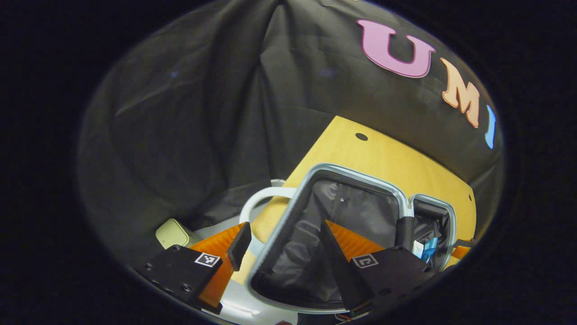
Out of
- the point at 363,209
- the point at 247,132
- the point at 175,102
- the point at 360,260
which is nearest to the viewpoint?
the point at 360,260

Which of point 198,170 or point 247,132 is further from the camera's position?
point 247,132

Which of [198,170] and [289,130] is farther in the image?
[289,130]

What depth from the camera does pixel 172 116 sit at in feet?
0.988

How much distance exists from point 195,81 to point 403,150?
80.2 centimetres

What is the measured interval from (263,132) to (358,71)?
0.515 metres

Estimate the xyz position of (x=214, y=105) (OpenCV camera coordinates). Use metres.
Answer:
(-0.257, -0.236, 0.413)

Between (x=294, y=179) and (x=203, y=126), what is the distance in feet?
1.230

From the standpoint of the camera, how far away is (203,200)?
586 mm

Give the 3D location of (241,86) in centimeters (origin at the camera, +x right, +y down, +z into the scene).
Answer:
(-18.0, -34.3, 45.5)

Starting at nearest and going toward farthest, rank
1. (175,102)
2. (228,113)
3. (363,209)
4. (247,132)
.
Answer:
(363,209) < (175,102) < (228,113) < (247,132)

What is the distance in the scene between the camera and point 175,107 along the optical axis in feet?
0.960

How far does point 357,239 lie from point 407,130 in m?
0.607

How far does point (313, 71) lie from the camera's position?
0.451 meters

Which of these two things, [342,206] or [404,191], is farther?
[404,191]

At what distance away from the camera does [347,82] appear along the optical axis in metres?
0.431

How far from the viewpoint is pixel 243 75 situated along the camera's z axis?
428 millimetres

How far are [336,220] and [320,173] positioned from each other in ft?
0.326

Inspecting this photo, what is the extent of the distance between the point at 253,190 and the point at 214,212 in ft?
0.883

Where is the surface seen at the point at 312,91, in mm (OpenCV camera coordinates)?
(100, -345, 521)

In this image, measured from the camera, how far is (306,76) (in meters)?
0.475

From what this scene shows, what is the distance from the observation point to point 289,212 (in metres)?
0.193

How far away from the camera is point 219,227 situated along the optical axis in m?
0.726
